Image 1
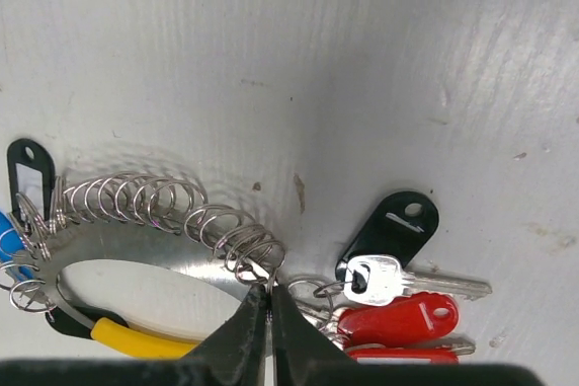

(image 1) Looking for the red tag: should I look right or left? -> right
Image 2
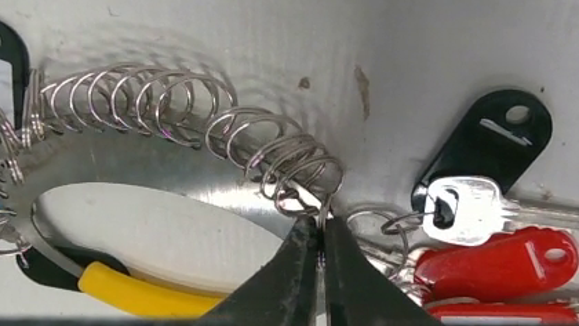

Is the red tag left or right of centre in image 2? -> right
